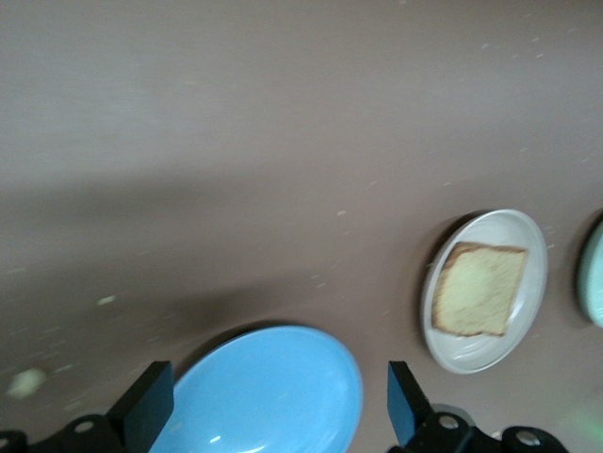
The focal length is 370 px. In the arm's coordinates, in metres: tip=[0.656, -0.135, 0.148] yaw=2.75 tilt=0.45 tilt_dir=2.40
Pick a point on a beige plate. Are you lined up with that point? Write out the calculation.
Beige plate: pixel (528, 255)
Where the gripper would land: (213, 266)
Error right in the picture ~ 0.392 m
Error up in the picture ~ -0.047 m (measured parallel to the ground, though from here the point appears above the landing spot)
Picture right, in the arm's axes = (cos(yaw), sin(yaw)) = (cos(2.75), sin(2.75)) = (-0.924, 0.382)
Picture up, in the arm's axes = (-sin(yaw), cos(yaw)) = (-0.382, -0.924)
Move = error right * picture right + error up * picture up = 0.392 * (-0.924, 0.382) + (-0.047) * (-0.382, -0.924) = (-0.344, 0.193) m
New position = tip + move = (0.656, -0.135) + (-0.344, 0.193) = (0.312, 0.058) m
Length of the move = sqrt((-0.344)**2 + 0.193**2) = 0.394 m
Lined up (within 0.02 m)? 0.394 >= 0.02, so no
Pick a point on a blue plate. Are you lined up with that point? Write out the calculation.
Blue plate: pixel (268, 393)
Where the gripper would land: (213, 266)
Error right in the picture ~ 0.040 m
Error up in the picture ~ -0.130 m
Picture right, in the arm's axes = (cos(yaw), sin(yaw)) = (cos(2.75), sin(2.75)) = (-0.924, 0.382)
Picture up, in the arm's axes = (-sin(yaw), cos(yaw)) = (-0.382, -0.924)
Move = error right * picture right + error up * picture up = 0.040 * (-0.924, 0.382) + (-0.130) * (-0.382, -0.924) = (0.013, 0.135) m
New position = tip + move = (0.656, -0.135) + (0.013, 0.135) = (0.669, 0.000) m
Length of the move = sqrt(0.013**2 + 0.135**2) = 0.136 m
Lined up (within 0.02 m)? 0.136 >= 0.02, so no
